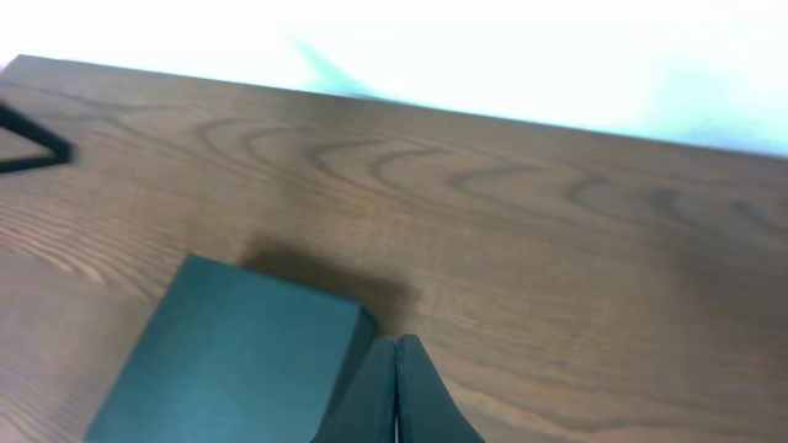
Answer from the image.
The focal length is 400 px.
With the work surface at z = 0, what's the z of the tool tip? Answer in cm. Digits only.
33.3
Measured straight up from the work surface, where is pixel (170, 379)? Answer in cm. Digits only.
8.8
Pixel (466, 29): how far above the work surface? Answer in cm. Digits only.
10.8
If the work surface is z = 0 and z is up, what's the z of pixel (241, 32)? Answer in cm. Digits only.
7.5
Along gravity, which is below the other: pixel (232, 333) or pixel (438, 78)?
pixel (438, 78)
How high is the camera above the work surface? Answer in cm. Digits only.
43.2
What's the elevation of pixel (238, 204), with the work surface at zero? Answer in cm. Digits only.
0.0
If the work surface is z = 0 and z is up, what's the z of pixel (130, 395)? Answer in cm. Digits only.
8.9
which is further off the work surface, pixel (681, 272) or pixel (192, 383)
pixel (192, 383)
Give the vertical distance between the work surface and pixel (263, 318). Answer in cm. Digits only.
8.6
